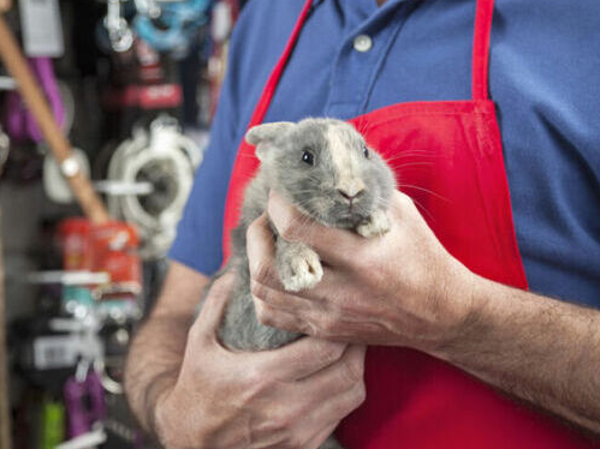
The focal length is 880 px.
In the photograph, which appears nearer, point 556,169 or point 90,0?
point 556,169

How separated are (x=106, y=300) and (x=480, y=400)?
1828mm

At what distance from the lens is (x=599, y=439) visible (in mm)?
1014

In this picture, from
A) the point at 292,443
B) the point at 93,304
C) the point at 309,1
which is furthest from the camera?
the point at 93,304

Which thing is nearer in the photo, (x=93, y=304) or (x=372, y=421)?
(x=372, y=421)

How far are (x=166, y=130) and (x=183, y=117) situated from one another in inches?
4.5

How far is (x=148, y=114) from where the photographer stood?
302 centimetres

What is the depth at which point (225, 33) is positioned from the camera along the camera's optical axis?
3.05 m

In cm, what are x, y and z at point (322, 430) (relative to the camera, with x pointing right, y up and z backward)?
(3, -25, -107)

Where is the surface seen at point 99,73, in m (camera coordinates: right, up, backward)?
(-0.69, 0.52, -3.06)

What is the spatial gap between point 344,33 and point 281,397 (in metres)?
0.54

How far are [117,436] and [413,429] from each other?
1.80 metres

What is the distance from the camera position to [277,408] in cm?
106

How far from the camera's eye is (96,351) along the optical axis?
2.74m

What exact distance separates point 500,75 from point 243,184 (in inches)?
15.8

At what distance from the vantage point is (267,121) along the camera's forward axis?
1312 millimetres

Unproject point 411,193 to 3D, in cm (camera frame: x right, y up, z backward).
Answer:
(14, 4, -111)

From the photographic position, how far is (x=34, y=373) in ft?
9.27

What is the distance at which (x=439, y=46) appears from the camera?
1147 millimetres

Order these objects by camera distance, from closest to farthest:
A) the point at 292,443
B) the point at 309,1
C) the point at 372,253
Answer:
1. the point at 372,253
2. the point at 292,443
3. the point at 309,1

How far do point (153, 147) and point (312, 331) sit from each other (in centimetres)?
209

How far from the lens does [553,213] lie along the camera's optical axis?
1050 millimetres

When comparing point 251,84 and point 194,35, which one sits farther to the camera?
point 194,35
